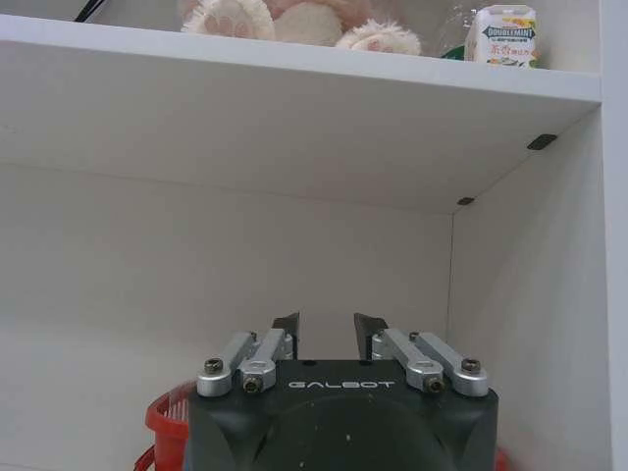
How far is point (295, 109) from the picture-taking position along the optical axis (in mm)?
264

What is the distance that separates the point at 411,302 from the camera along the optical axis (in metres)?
0.43

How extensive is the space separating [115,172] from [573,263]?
1.480 ft

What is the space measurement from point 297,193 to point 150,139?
0.17 metres

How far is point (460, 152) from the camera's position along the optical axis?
0.29 metres

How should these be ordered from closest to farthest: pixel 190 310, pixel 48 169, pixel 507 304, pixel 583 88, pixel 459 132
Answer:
pixel 583 88
pixel 459 132
pixel 507 304
pixel 190 310
pixel 48 169

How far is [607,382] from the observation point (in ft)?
0.61

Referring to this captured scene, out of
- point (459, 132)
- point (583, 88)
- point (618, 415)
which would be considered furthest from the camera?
point (459, 132)

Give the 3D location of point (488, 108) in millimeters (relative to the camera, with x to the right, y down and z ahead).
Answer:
(110, -80, 234)

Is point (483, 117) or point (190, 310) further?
point (190, 310)

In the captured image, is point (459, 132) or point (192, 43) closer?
point (192, 43)

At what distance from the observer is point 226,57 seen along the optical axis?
0.22 m

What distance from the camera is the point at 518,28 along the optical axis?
0.27 m

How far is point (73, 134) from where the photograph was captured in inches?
13.92

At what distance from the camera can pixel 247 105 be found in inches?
10.46

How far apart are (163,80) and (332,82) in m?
0.11

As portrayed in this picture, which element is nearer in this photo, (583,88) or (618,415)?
(618,415)

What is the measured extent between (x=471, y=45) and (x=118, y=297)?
424mm

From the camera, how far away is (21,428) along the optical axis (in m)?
0.41

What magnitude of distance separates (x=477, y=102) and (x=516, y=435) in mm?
222

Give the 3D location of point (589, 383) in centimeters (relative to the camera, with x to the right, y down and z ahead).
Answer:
(14.6, 7.5, 19.8)

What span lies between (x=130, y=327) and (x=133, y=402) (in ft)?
0.26

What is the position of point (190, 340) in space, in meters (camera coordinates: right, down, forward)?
(-0.129, 0.112, 0.421)
